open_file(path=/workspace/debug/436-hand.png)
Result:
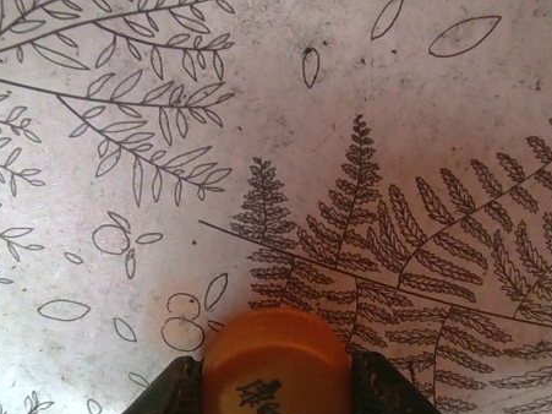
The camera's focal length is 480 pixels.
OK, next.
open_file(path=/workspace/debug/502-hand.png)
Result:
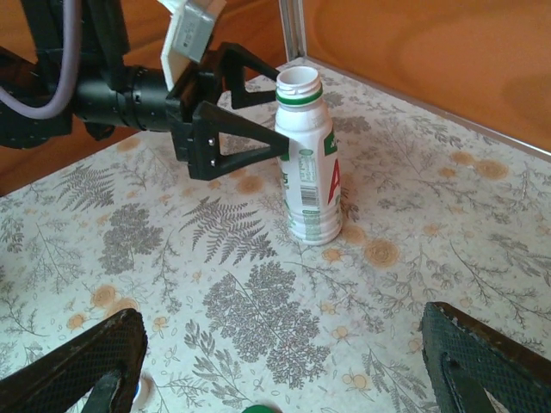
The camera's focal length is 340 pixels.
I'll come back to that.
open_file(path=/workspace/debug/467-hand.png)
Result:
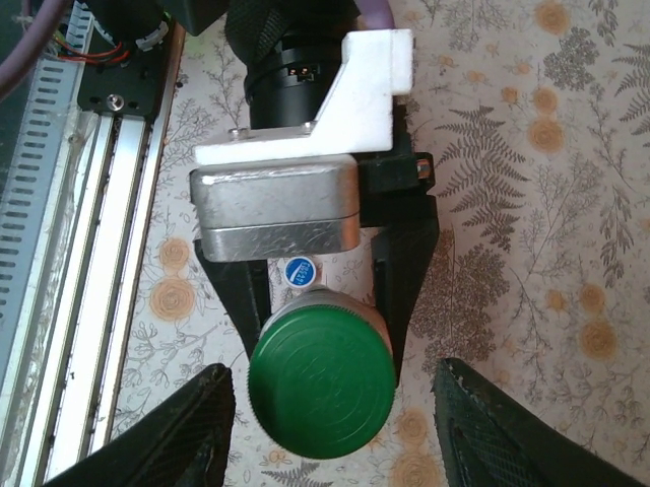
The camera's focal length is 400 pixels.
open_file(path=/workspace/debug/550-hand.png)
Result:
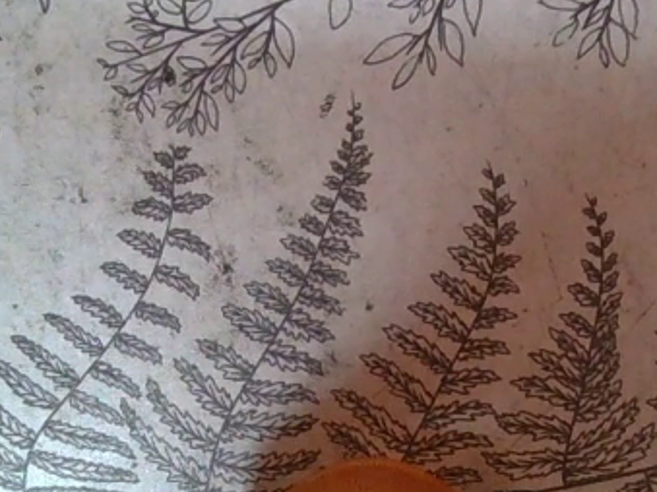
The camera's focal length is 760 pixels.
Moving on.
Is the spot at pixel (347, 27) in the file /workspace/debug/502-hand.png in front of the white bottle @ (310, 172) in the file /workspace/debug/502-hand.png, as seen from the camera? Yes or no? No
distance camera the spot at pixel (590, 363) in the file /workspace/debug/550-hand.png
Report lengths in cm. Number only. 9.1
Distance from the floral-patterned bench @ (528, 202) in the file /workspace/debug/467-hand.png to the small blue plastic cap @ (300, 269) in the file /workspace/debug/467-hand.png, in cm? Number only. 24.3
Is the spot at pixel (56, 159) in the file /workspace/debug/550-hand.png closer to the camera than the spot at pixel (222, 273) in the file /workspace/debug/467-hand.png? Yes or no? Yes
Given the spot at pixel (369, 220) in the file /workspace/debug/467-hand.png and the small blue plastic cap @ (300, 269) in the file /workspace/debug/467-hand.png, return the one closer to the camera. spot at pixel (369, 220) in the file /workspace/debug/467-hand.png
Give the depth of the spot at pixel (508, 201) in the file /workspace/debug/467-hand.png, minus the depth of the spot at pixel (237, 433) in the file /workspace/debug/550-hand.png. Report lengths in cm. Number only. 30.1
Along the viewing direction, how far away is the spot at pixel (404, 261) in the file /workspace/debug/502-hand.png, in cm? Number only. 36.9
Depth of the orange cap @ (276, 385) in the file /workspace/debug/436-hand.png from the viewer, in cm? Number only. 8.7
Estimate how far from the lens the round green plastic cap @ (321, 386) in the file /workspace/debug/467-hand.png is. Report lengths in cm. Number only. 10.2
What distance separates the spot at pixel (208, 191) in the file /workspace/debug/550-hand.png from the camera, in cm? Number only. 9.4
